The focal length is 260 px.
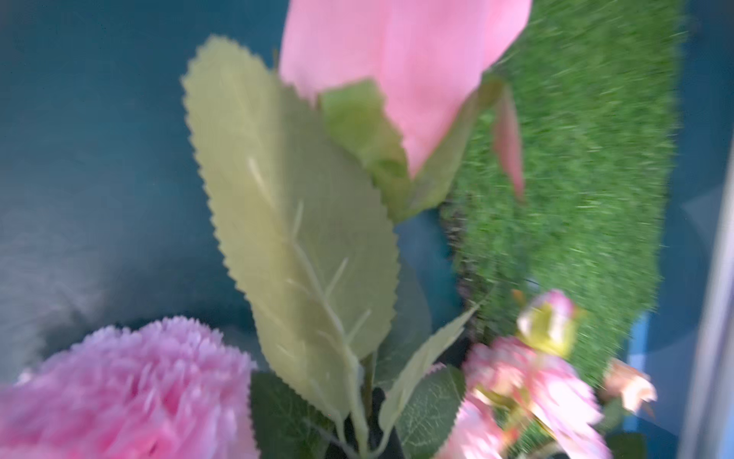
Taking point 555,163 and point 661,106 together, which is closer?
point 555,163

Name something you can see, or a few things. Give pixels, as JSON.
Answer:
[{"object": "pink rosebud", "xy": [397, 59]}]

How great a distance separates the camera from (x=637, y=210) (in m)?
0.246

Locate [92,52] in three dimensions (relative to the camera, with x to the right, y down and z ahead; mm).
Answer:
(-82, -56, 78)

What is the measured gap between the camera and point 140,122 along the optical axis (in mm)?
86

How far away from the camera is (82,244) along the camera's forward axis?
0.276 ft

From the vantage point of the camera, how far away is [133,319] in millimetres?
93

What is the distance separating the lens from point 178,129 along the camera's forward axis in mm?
91

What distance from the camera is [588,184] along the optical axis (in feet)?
0.648

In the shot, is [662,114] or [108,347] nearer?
[108,347]

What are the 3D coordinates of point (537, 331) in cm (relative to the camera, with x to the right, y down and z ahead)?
(8.5, 3.8, 12.4)

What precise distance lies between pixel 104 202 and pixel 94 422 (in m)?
0.062

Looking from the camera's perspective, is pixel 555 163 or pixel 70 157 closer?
pixel 70 157

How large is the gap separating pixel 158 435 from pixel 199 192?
7.2cm

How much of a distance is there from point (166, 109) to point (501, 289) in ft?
0.628

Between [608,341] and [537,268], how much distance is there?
7.51 inches

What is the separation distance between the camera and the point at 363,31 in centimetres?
5.6

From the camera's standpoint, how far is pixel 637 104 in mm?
208
